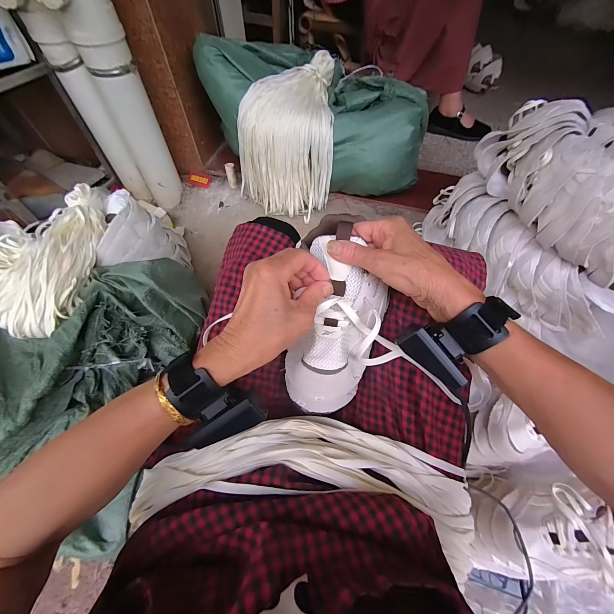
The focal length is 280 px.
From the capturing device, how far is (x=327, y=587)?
0.595 ft

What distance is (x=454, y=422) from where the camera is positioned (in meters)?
0.30

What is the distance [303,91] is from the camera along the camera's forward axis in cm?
74.6

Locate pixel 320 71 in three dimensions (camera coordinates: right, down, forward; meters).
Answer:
(0.039, -0.663, 0.780)

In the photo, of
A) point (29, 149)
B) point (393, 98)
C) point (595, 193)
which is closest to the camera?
point (595, 193)

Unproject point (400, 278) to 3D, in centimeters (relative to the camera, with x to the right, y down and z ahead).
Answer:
(8.5, -2.6, 25.4)

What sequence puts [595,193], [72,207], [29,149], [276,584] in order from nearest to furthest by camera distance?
1. [276,584]
2. [595,193]
3. [72,207]
4. [29,149]

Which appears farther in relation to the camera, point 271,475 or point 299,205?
point 299,205

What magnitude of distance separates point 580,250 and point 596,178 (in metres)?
0.13

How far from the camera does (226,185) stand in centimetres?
98.4

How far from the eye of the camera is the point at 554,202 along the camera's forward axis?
520 mm

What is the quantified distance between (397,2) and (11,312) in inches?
51.36

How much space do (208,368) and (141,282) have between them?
0.42 m

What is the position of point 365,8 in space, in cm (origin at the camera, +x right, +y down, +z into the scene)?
(19.1, -96.4, 89.8)

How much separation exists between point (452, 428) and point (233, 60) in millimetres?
951

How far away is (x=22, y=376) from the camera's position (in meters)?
0.51

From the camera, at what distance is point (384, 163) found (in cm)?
78.3

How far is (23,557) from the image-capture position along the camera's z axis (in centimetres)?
18.2

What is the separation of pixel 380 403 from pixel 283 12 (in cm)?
140.1

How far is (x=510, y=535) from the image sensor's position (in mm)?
465

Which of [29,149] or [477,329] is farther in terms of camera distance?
[29,149]

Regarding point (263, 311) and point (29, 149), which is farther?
point (29, 149)

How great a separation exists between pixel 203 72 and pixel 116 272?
0.60 m
